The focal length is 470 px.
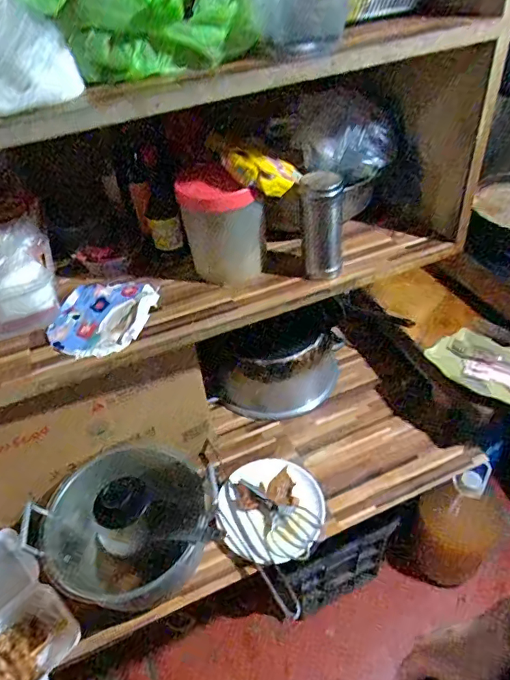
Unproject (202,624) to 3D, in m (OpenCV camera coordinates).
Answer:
(-0.140, 0.761, 1.263)

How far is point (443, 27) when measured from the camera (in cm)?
57.0

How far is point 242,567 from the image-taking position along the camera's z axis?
2.716ft

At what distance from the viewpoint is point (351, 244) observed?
2.640ft

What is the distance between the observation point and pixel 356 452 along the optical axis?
97.6cm

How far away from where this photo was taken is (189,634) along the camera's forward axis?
1250 mm

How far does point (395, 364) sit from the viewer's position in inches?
41.67

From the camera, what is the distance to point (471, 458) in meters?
0.95

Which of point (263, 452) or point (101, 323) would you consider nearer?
point (101, 323)

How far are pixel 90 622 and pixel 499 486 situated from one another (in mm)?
1091

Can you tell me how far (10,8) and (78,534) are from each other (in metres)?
0.76

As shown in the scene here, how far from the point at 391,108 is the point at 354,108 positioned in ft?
0.17

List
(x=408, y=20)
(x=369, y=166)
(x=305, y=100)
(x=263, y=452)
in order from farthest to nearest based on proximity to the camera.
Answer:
(x=263, y=452), (x=369, y=166), (x=305, y=100), (x=408, y=20)

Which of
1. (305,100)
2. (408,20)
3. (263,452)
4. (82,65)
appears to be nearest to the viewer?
(82,65)

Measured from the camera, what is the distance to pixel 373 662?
1.19 meters

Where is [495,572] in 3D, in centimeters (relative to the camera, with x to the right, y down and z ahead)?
(66.6, 64.4, 130.8)

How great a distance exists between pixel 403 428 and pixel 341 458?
152mm

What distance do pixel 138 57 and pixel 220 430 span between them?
727 mm

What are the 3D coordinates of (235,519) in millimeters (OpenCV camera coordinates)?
(-35, 331, 869)

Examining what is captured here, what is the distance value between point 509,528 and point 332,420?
0.70m

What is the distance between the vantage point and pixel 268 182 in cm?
66.3

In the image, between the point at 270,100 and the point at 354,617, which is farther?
the point at 354,617

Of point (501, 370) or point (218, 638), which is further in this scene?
point (218, 638)
